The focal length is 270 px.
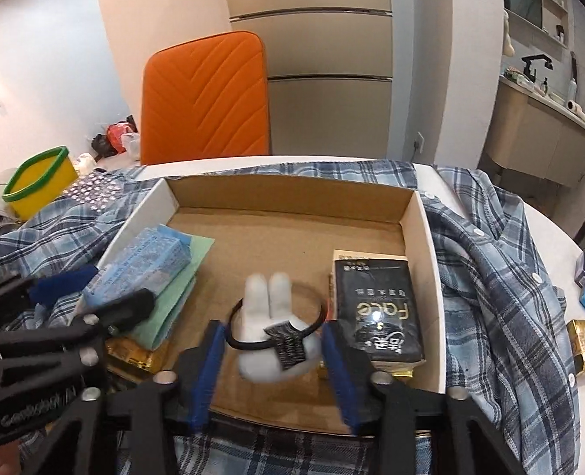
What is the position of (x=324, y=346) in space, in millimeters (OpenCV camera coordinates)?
(14, 44, 101)

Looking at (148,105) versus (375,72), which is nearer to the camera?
(148,105)

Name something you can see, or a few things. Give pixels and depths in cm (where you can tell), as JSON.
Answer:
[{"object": "blue plaid shirt", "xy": [491, 269], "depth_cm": 15.5}, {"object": "blue tissue pack", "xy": [144, 265], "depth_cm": 14.8}, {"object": "cardboard box", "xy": [417, 226], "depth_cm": 18.9}, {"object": "black hair band", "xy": [274, 334]}]

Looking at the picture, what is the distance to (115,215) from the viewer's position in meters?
0.277

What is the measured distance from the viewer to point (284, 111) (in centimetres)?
88.7

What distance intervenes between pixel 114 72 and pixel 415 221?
3464 millimetres

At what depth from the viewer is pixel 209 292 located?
0.197 meters

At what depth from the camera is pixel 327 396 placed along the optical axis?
0.140 metres

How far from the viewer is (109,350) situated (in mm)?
144

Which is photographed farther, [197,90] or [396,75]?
[396,75]

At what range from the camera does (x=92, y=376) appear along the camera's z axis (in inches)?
2.50

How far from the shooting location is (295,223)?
0.240 m

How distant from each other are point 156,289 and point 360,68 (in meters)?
0.901

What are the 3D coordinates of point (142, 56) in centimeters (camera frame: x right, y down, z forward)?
(-84.3, -108.9, 110.6)

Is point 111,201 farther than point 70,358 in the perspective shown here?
Yes

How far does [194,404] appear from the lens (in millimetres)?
60

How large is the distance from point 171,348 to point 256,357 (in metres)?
0.098

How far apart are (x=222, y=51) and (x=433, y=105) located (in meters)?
0.939
